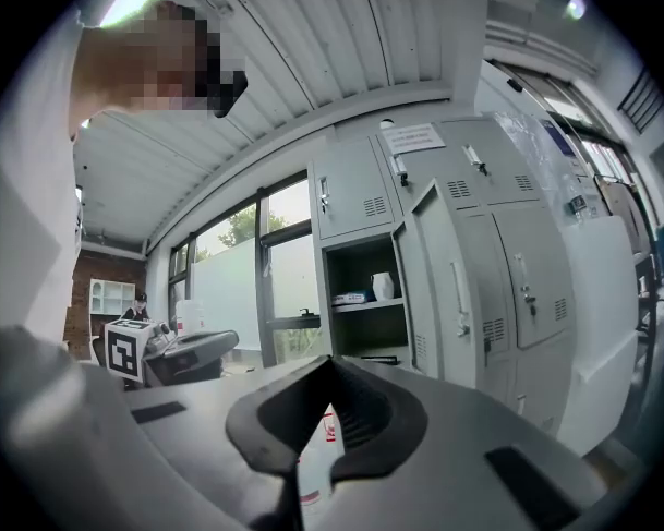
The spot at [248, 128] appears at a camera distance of 127 centimetres.
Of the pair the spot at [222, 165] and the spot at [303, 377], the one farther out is the spot at [222, 165].
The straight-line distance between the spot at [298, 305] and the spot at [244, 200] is 156 centimetres.
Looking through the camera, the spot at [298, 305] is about 140 centimetres away.
